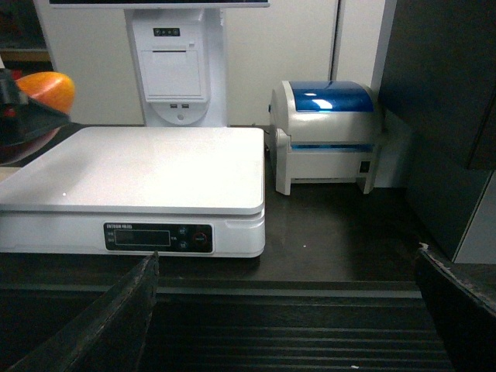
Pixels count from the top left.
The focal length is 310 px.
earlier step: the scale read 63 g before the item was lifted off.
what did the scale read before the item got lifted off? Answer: 63 g
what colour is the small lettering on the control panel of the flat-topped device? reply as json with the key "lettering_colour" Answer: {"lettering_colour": "white"}
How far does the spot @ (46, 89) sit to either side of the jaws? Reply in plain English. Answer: Best guess: 22.3 centimetres to the left.
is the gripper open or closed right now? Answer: open, jaws wide apart
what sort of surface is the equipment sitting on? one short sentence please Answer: it's sitting on a dark, shiny surface with ridges along the front.
